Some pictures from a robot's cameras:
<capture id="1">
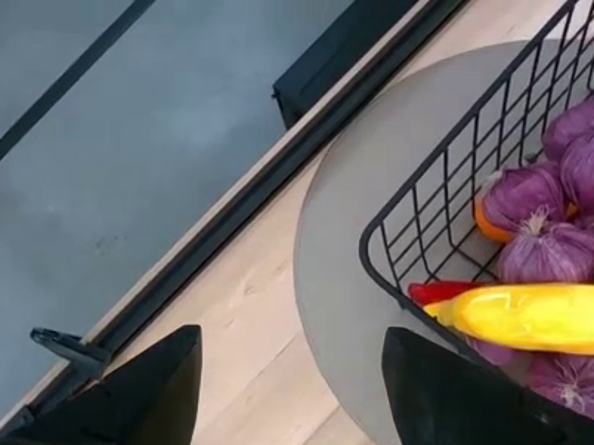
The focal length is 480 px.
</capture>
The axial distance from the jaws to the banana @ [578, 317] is 10.9 cm.
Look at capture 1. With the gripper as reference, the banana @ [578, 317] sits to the right.
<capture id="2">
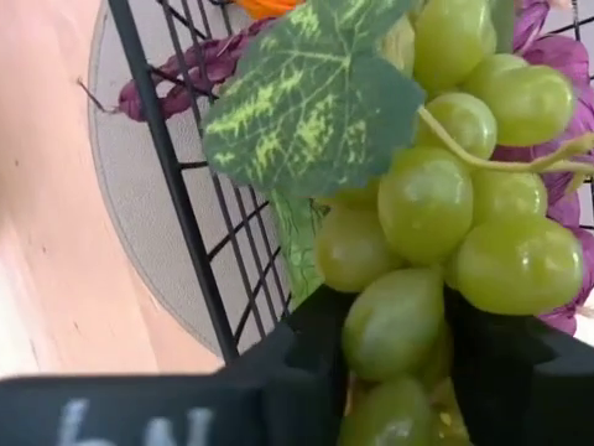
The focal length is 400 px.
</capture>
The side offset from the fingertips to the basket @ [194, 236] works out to 5.9 cm to the left.
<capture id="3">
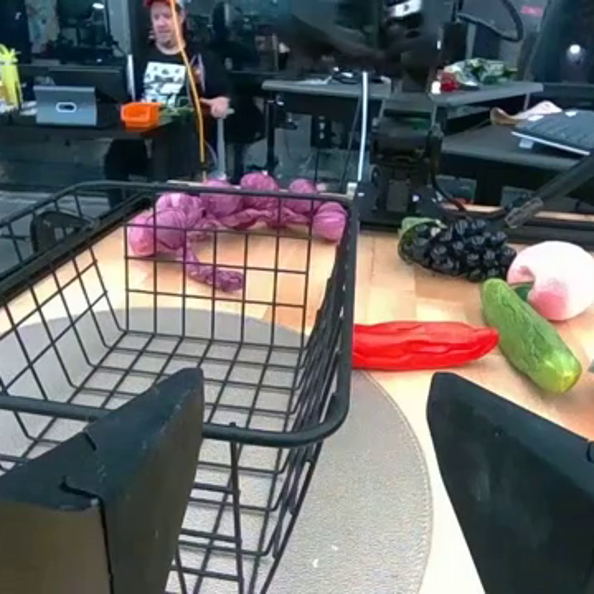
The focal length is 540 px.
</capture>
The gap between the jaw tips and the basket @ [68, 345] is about 40.6 cm.
